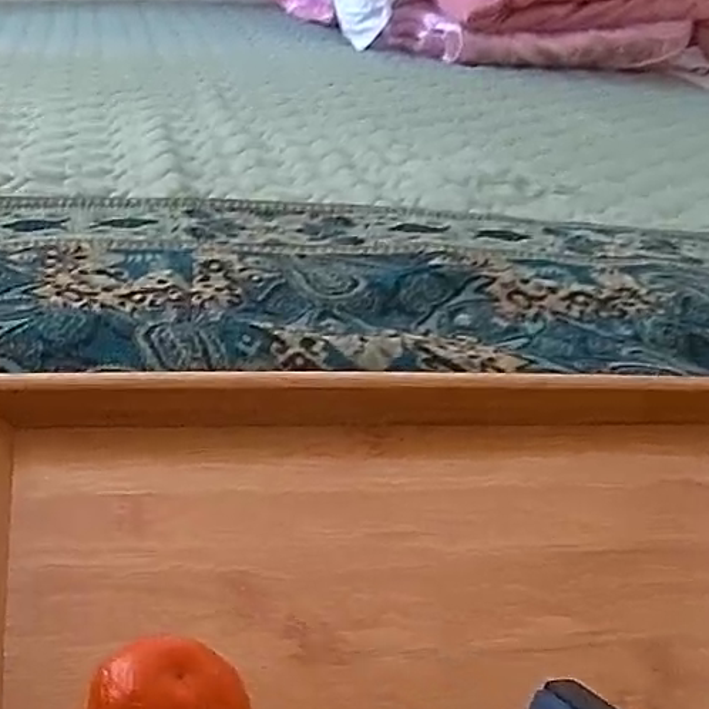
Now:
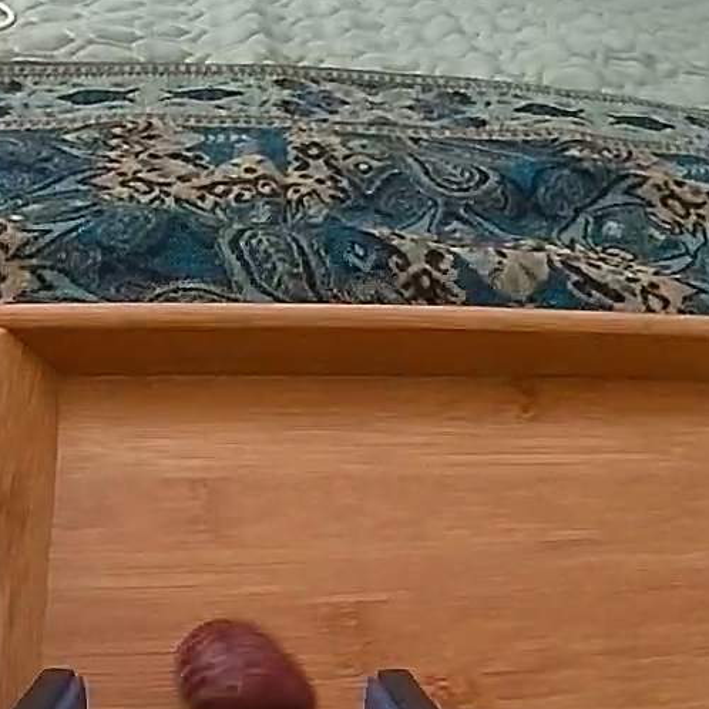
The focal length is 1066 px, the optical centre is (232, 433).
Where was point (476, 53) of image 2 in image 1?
[363, 184]
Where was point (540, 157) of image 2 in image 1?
[405, 266]
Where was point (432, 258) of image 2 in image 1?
[306, 344]
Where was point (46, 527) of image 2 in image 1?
[6, 526]
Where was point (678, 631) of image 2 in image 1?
[483, 589]
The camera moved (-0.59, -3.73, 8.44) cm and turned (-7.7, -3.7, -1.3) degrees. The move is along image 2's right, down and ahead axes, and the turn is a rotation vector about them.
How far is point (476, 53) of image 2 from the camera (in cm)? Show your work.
Match in image 1: (363, 184)
Lens distortion: too large to triangulate
Depth ≈ 59.0 cm
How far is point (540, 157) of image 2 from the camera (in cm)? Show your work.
Match in image 1: (405, 266)
Lens distortion: too large to triangulate
Depth ≈ 44.4 cm
